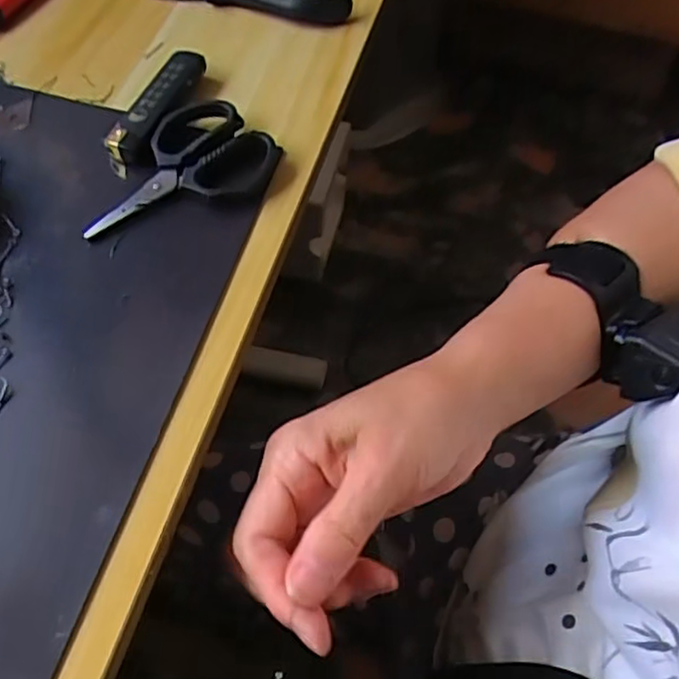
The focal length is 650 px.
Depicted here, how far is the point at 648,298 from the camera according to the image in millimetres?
354

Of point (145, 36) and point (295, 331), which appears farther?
point (295, 331)

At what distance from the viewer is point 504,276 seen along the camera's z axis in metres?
1.406

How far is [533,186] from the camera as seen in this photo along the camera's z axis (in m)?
1.541

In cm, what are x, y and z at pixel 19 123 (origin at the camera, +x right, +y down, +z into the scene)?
(-16.7, -11.1, 33.9)

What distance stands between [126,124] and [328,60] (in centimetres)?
12.9

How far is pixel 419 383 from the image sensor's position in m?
0.278

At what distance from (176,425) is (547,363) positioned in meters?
0.179

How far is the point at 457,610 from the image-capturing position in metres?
0.444

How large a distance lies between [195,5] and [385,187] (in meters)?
1.118

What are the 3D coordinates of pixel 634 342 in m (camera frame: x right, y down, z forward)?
(0.138, 0.003, 0.319)

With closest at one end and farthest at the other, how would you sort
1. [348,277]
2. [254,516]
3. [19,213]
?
1. [254,516]
2. [19,213]
3. [348,277]

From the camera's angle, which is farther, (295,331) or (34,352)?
(295,331)

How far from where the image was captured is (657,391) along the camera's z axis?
31.5cm

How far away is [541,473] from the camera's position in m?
0.477

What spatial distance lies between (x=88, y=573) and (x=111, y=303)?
0.393 feet

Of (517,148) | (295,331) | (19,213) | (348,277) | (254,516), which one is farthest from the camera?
(517,148)

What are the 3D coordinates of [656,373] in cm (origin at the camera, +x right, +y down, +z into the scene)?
(14.6, 1.7, 31.3)

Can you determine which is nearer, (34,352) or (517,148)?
(34,352)

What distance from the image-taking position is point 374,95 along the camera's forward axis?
1.448m

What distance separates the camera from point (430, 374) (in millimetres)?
284

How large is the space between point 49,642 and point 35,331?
0.433 feet

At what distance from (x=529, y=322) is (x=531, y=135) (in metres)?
1.457
